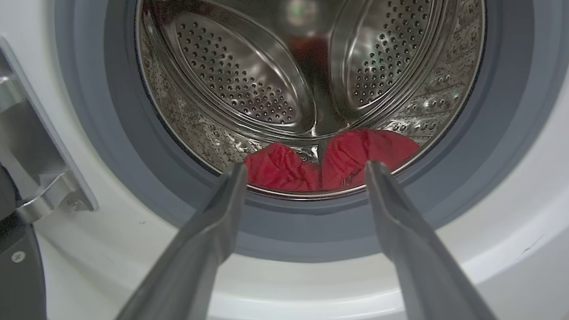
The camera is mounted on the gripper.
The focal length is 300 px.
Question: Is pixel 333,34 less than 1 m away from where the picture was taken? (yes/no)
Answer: Yes.

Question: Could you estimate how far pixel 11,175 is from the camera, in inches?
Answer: Close to 8.7 in.

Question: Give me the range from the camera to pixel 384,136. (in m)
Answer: It's 0.446 m away.

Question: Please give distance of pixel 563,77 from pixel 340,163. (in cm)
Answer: ~28.5 cm

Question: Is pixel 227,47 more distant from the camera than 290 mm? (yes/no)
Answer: Yes.

